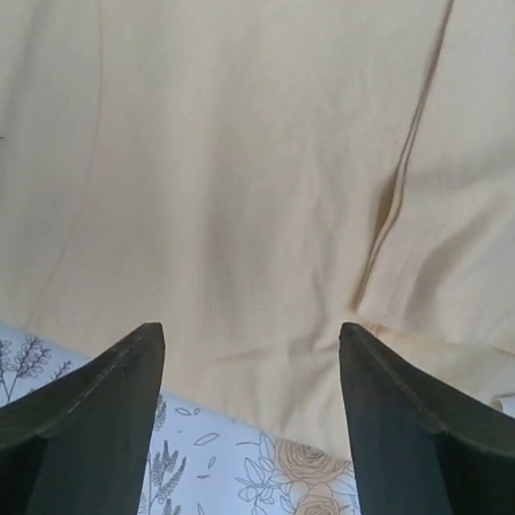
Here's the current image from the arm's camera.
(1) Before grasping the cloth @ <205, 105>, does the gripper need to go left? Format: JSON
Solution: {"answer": true}
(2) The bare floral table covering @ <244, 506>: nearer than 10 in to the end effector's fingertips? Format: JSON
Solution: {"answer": true}
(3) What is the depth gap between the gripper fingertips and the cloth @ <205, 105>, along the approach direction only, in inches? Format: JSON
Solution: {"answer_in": 4.8}
